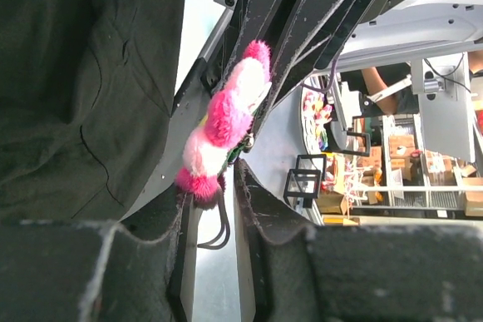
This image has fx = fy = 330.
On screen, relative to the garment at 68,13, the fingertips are lower.
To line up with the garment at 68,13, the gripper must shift left.
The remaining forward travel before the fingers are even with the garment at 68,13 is 6.1 inches.
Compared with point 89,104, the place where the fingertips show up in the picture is lower.
